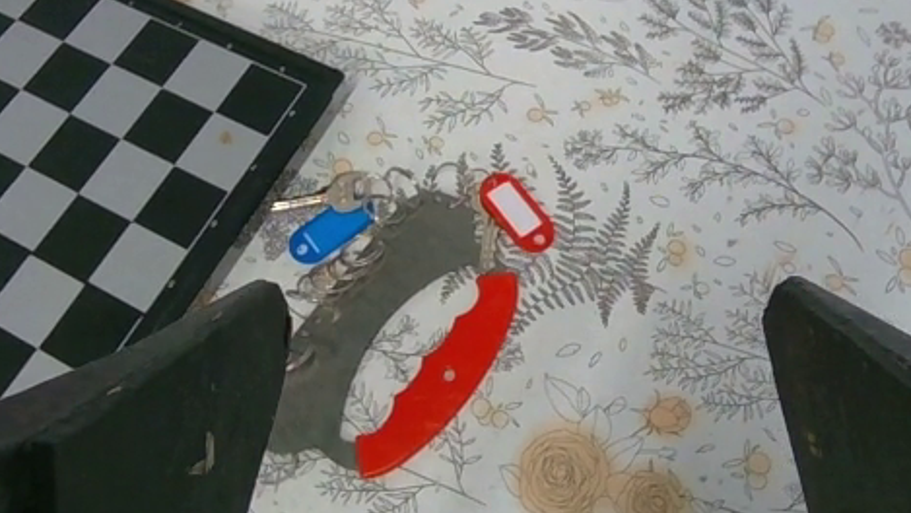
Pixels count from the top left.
Operator: how far is the red-tagged key at pixel (513, 210) off the gripper centerline, left or right (centimeters)? Digits only. Count right as positive.
Robot: -0.8
Operator: From the camera, how far is the red-tagged key at pixel (513, 210) (centimeters)? Digits only.
Robot: 43.5
Operator: Could you estimate how far the blue-tagged key at pixel (337, 226) is from the fingertips of the gripper (centimeters)? Digits only.
Robot: 30.2
